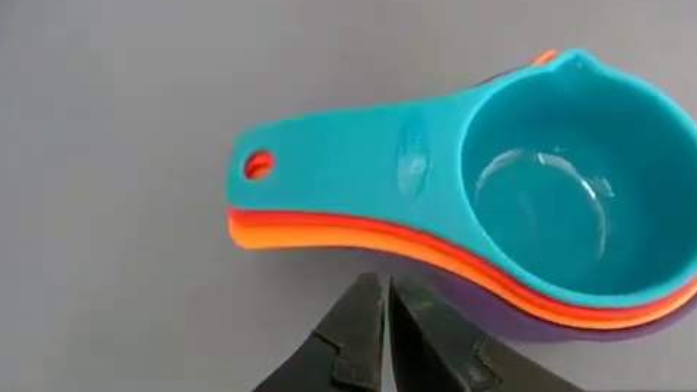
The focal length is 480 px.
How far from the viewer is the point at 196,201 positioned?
7.90 inches

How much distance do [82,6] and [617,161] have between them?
24.8cm

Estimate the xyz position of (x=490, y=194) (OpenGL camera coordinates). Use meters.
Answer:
(0.049, 0.000, -0.169)

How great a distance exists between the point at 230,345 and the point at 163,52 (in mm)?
140

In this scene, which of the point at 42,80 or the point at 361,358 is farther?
the point at 42,80

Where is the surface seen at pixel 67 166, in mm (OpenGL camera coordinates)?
(-121, 13, -208)

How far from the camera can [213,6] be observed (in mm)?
240

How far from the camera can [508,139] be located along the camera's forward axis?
16.5cm

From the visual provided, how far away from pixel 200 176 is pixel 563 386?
0.570 ft

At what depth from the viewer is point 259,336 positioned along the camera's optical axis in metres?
0.180

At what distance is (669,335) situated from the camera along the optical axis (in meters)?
0.177

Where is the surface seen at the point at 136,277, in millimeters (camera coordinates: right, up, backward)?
(-83, -32, -189)

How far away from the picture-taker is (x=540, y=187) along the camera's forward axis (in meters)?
0.169

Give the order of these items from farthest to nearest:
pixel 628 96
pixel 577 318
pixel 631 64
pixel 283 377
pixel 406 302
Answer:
pixel 631 64, pixel 628 96, pixel 577 318, pixel 406 302, pixel 283 377

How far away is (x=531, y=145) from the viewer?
0.168 metres

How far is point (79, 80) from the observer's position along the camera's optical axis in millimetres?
225

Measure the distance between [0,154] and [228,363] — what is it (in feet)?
0.454

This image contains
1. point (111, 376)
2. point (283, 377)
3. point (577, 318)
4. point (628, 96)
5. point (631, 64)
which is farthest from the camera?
point (631, 64)

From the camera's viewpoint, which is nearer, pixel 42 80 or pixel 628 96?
pixel 628 96

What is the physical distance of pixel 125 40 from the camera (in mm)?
233

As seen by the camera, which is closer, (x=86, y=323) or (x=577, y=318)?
(x=577, y=318)

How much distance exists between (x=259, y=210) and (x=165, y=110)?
0.334 feet

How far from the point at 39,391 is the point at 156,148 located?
10.4 cm
